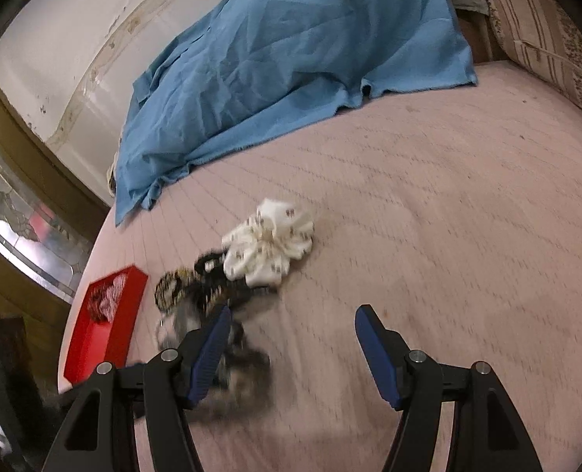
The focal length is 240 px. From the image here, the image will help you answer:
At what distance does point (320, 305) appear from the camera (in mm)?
188

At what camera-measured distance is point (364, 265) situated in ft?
0.624

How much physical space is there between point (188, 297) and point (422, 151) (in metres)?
0.281

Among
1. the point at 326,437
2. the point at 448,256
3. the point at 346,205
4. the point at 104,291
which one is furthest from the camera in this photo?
the point at 104,291

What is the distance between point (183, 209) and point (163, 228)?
0.055m

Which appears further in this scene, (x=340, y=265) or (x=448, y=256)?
(x=340, y=265)

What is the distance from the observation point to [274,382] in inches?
6.39

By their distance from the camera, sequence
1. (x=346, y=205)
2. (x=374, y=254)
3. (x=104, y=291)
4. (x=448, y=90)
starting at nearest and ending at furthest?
(x=374, y=254) → (x=346, y=205) → (x=448, y=90) → (x=104, y=291)

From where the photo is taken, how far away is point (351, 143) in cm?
29.8

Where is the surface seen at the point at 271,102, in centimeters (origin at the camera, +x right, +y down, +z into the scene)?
(-3.8, -26.7, 42.3)

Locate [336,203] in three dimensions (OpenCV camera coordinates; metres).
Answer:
(0.047, -0.035, 0.248)

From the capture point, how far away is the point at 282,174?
32.5cm

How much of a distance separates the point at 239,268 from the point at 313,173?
163mm

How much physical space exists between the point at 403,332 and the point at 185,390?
141 mm

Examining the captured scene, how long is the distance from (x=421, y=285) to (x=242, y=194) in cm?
27.1

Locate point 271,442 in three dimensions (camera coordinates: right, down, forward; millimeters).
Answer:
(-15, 154, 128)

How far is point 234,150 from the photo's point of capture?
1.500 feet

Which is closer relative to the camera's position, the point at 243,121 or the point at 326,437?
the point at 326,437

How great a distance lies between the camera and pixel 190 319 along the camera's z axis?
0.544ft

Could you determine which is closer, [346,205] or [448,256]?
[448,256]

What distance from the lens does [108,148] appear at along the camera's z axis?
885mm

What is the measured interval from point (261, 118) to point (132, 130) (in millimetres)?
507

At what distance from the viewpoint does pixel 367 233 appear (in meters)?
0.207
